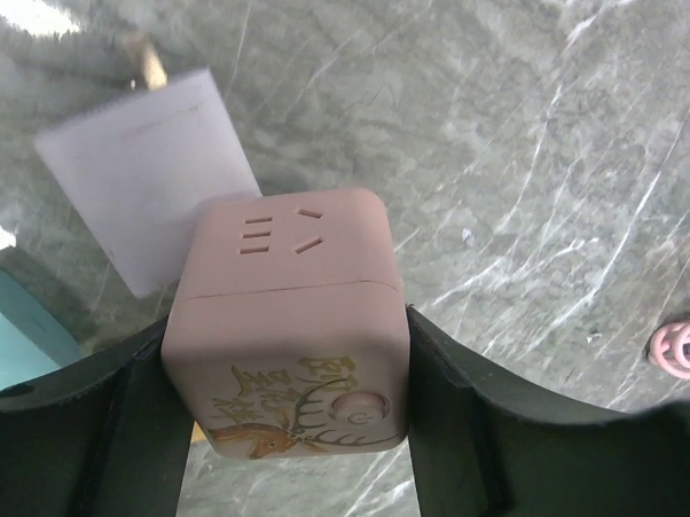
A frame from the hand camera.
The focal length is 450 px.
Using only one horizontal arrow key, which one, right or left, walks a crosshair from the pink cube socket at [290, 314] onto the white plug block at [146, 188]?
left
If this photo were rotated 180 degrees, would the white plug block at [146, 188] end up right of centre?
yes
